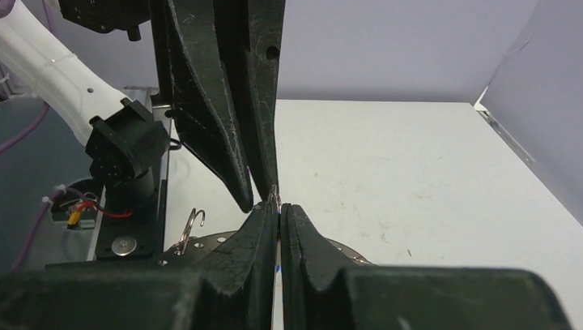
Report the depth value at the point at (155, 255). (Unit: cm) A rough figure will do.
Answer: Maybe 45cm.
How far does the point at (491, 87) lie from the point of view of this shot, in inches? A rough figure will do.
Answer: The point at (491, 87) sits about 34in away.
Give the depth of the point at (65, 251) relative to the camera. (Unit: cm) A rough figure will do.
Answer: It's about 43cm away.
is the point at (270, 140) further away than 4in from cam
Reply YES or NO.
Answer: YES
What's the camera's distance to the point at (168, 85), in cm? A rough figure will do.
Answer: Close to 21cm.
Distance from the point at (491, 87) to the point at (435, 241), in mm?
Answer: About 526mm, straight-line.
